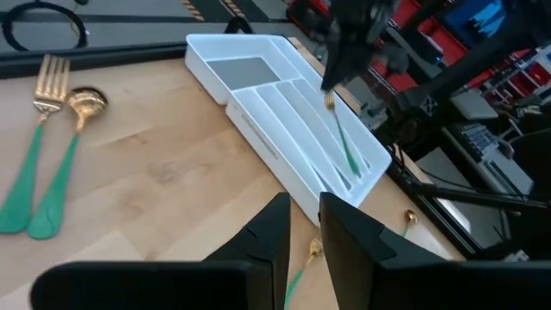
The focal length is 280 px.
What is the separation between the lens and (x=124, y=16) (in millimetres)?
1740

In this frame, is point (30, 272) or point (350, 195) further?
point (350, 195)

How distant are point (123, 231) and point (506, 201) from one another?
2.299 ft

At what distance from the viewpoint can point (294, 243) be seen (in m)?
0.393

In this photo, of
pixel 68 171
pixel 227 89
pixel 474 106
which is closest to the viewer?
pixel 68 171

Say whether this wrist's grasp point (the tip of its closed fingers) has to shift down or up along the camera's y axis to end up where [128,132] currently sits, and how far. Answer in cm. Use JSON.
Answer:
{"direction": "up", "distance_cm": 5.1}

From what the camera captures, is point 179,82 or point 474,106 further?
point 474,106

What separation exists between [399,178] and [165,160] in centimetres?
53.5

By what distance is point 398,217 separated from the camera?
58.9cm

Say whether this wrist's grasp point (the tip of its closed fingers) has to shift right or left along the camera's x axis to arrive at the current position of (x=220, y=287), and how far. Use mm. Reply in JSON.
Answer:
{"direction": "left", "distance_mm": 17}

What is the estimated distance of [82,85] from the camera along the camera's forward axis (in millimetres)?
347

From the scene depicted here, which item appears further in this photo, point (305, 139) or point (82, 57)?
point (305, 139)

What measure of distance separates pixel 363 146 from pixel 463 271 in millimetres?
590

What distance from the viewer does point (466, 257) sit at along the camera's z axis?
0.650m

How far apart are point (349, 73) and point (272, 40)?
275mm

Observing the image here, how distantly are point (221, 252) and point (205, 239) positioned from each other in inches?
11.08

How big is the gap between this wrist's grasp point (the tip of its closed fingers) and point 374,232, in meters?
0.042

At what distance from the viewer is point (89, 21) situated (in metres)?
1.554

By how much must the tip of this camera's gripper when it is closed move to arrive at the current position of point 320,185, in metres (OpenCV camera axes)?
(0.056, 0.024, 0.324)

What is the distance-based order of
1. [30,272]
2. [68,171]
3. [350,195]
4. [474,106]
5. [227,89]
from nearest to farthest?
[30,272] → [68,171] → [227,89] → [350,195] → [474,106]

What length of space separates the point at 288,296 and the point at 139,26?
6.432 ft

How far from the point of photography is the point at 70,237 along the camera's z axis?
25.3cm

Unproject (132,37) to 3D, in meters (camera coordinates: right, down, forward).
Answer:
(-0.880, -0.728, 1.670)

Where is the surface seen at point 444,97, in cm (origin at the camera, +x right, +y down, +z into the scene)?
(34.9, -12.6, 57.8)

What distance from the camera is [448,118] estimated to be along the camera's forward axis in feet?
3.099

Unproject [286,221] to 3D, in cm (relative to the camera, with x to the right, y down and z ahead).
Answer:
(0.2, 1.8, 8.0)

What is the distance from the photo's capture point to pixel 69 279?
0.035m
